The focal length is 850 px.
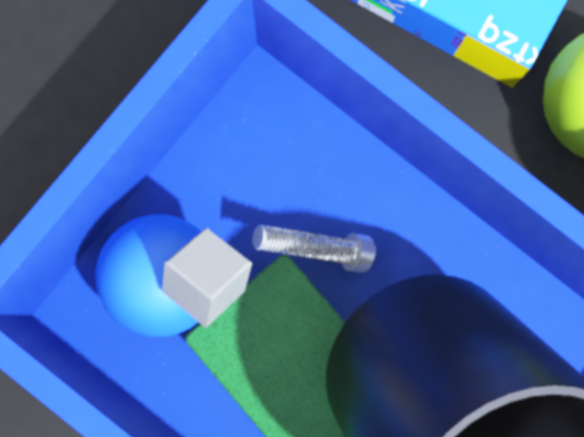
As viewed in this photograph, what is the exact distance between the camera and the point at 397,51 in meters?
0.44

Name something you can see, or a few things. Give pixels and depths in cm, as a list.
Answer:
- sponge (281,368): 39.2 cm
- ball (143,274): 37.0 cm
- block (206,277): 34.6 cm
- bolt (333,249): 40.6 cm

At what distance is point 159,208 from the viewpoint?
0.43 metres

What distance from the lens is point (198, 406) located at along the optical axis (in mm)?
419

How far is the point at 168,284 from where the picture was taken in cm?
35.8

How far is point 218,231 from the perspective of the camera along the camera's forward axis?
16.90 inches

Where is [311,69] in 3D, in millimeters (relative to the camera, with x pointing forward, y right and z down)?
(411, 9, -72)

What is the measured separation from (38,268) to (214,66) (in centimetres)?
12.2

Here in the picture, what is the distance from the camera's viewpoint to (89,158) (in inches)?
14.19

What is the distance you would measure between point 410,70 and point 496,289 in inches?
4.79

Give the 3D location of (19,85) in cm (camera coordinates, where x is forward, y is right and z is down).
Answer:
(44.1, -13.9, -6.8)

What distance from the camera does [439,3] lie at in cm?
41.1

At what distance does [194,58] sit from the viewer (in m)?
0.37
